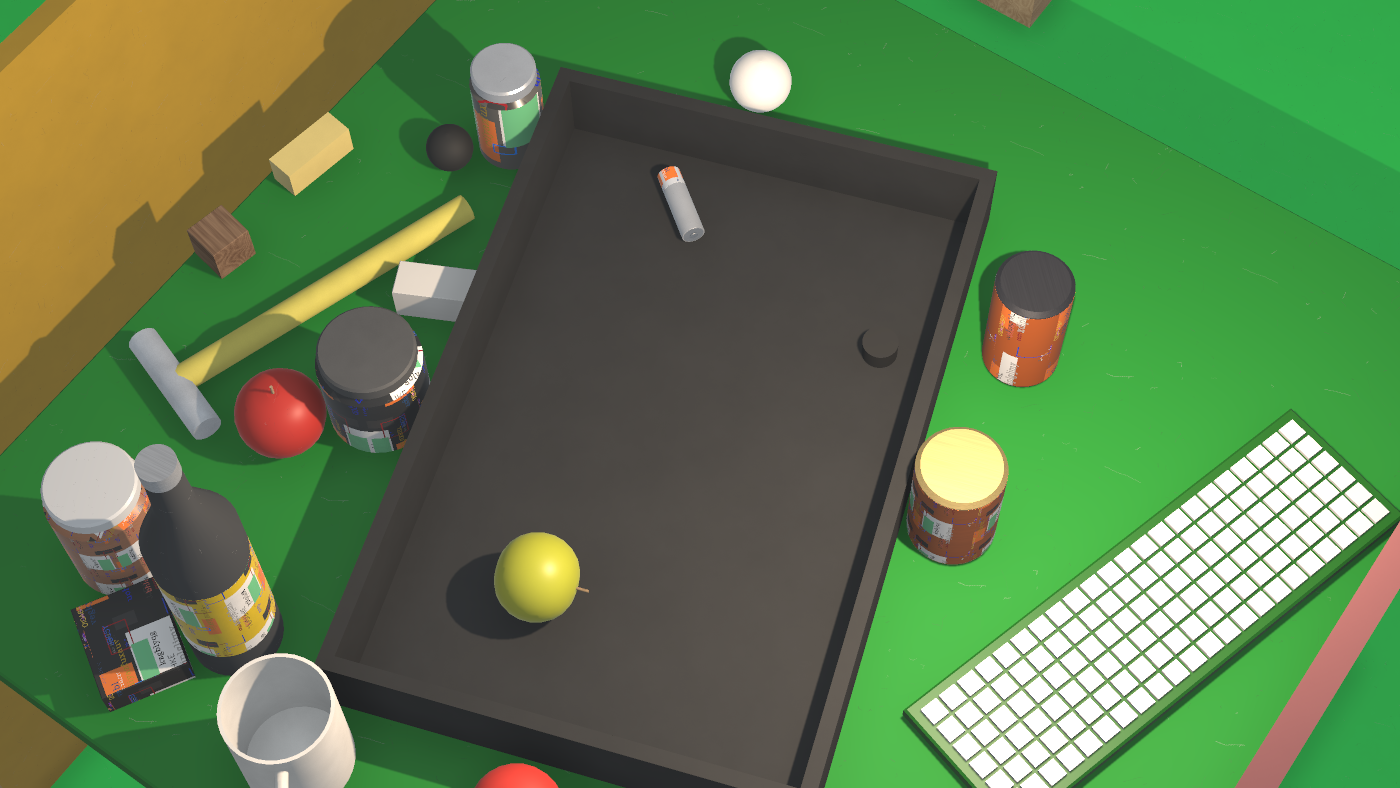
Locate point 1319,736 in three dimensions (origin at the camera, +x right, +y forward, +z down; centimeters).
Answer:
(69.4, 256.1, 38.4)

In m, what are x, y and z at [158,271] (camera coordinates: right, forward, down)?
(-0.516, 2.180, -0.117)

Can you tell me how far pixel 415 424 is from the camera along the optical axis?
1870mm

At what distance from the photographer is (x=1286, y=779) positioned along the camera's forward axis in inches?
99.89

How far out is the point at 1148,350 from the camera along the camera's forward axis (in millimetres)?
1981

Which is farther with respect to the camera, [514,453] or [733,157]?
[733,157]

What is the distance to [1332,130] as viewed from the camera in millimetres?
2961

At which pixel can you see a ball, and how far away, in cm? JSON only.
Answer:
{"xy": [760, 81], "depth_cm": 206.3}

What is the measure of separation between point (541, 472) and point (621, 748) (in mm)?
291

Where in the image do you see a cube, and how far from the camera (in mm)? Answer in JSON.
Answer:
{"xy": [221, 241], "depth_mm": 2002}

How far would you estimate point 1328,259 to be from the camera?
2.024 m

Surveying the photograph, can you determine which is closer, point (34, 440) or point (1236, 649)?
point (1236, 649)

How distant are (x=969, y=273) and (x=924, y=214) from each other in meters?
0.110

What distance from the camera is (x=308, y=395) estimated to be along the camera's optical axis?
190.1 centimetres

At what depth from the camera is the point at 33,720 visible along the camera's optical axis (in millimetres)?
2436

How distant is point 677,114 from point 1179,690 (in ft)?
2.179

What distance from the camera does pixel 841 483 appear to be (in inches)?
75.55

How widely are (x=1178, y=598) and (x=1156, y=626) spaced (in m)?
0.033
